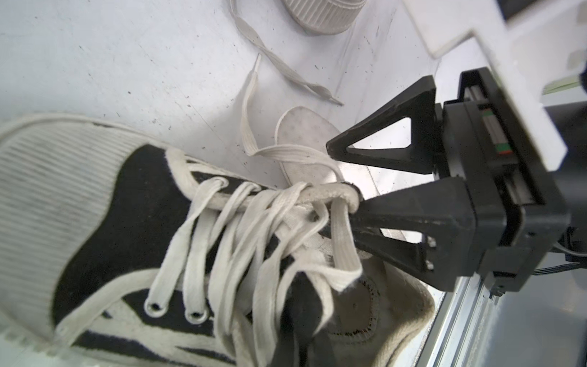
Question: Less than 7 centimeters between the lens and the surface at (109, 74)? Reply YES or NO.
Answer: NO

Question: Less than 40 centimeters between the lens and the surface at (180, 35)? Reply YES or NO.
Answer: YES

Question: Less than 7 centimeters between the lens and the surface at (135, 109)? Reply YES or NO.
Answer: NO

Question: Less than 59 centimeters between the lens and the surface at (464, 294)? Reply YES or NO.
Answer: YES

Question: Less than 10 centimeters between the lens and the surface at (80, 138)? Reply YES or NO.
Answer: NO

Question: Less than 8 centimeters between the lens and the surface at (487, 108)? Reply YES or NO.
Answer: NO

